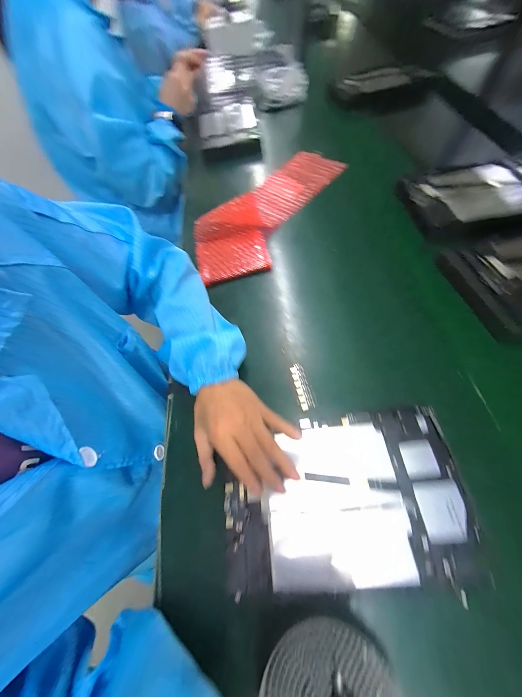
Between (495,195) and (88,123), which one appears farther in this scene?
(88,123)

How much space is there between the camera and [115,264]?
25.4cm

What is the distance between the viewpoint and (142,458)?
0.28m

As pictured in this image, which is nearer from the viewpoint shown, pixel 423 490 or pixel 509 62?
pixel 423 490

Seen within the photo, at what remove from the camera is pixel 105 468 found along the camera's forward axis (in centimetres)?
22.6

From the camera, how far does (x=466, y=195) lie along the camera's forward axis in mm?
382

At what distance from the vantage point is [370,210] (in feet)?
1.52

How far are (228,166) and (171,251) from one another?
0.42 metres

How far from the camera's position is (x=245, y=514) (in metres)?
0.23

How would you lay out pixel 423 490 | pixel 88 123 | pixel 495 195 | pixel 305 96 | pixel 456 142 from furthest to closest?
pixel 305 96, pixel 456 142, pixel 88 123, pixel 495 195, pixel 423 490

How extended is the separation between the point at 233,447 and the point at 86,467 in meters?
0.13

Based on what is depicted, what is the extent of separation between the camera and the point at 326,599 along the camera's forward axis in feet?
0.68

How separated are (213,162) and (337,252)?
0.39 meters

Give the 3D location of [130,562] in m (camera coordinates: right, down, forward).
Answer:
(-0.152, 0.249, 0.261)

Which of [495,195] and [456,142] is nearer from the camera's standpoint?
[495,195]

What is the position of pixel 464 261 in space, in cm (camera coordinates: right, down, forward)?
(29.5, -12.6, 32.5)

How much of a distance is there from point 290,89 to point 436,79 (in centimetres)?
38.3

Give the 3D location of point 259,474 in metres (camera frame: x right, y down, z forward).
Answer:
(-0.001, 0.134, 0.237)

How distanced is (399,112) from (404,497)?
2.889 feet

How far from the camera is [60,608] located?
185mm

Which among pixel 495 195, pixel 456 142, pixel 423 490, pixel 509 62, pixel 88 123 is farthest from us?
pixel 509 62

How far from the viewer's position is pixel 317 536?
22.2cm

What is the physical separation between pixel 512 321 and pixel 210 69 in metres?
1.00
